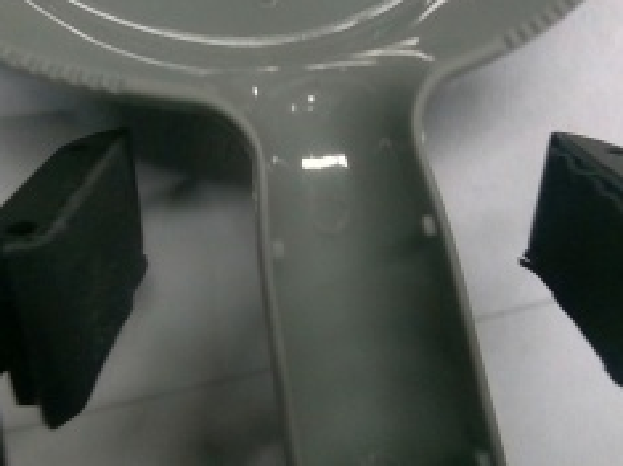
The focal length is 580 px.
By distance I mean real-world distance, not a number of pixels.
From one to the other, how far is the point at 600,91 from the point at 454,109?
0.119 feet

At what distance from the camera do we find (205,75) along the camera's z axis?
0.106 m

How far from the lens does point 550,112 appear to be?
0.422 ft

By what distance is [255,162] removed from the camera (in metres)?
0.091

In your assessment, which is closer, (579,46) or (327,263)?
(327,263)

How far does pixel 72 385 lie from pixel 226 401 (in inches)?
1.51

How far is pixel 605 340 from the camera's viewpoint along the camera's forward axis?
0.289ft

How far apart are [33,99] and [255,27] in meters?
0.046

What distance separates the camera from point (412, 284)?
0.298 feet

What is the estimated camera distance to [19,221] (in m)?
0.073

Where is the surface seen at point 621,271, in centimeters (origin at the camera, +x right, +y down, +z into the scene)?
(4.5, 0.6, 8.4)

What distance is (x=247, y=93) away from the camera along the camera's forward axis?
0.103 meters

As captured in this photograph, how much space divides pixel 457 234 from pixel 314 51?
48 millimetres

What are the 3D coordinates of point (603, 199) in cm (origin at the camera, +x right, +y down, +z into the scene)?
(4.3, -0.5, 8.6)

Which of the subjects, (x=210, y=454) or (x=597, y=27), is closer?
(x=210, y=454)

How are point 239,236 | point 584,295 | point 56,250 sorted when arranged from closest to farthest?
point 56,250
point 584,295
point 239,236

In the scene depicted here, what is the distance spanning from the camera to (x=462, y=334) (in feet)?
0.290
